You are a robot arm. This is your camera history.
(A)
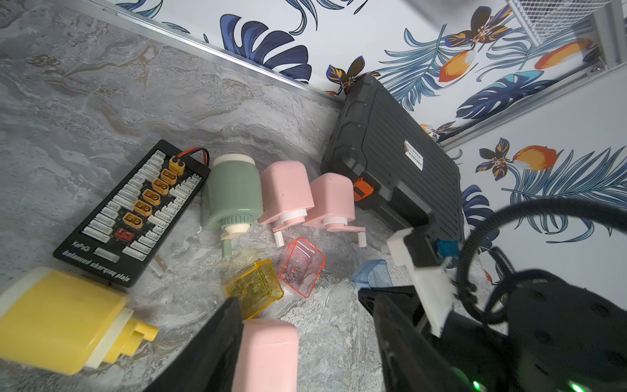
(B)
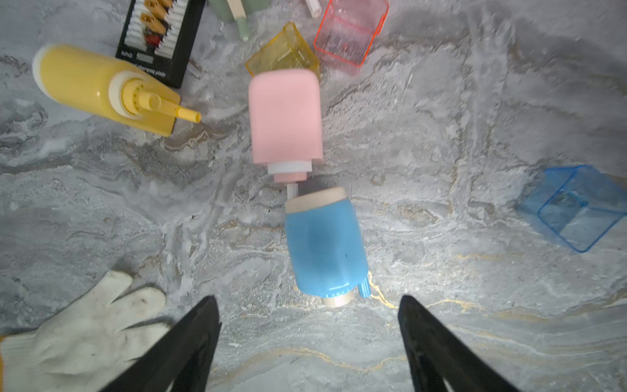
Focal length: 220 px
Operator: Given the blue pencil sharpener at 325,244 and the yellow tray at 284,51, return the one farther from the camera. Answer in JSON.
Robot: {"result": "yellow tray"}
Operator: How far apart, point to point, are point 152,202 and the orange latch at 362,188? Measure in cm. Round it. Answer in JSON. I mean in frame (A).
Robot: {"result_cm": 30}
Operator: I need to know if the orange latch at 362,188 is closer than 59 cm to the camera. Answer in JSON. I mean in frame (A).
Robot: {"result": true}
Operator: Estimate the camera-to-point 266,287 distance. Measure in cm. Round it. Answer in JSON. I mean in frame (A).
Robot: {"result_cm": 29}
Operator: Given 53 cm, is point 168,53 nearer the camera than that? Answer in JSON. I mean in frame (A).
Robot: {"result": true}
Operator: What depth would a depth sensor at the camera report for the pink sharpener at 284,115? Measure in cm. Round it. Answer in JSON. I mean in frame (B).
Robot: {"result_cm": 16}
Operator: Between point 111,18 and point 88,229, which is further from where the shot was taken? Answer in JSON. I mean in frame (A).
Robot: {"result": "point 111,18"}
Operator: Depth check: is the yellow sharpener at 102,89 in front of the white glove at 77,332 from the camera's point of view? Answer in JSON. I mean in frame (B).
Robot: {"result": true}
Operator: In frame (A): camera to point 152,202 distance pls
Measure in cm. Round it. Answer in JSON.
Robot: {"result_cm": 24}
